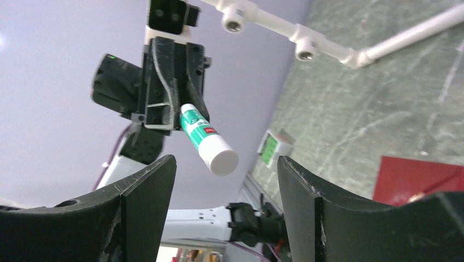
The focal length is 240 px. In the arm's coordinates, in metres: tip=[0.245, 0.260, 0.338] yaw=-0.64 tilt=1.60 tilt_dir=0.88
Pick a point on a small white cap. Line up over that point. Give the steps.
Small white cap: at (219, 156)
Going straight down, the gripper lands at: (227, 159)
Offset right in the image: about 0.003 m
Offset up in the image: about -0.001 m
Image right, in the arm's axes = (cos(yaw), sin(yaw)) = (cos(-0.64), sin(-0.64)) = (0.802, -0.597)
Image up, in the arm's axes = (-sin(yaw), cos(yaw)) = (0.597, 0.802)
Move = offset right * image right + offset up * image up = 0.003 * (0.802, -0.597) + (-0.001) * (0.597, 0.802) = (0.002, -0.003) m
Target = tip + move = (0.245, 0.260) + (0.002, -0.003) = (0.247, 0.257) m
Length of the move = sqrt(0.002^2 + (-0.003)^2) = 0.004 m
Lined up before moving (within 0.02 m)? 0.004 < 0.02, so yes
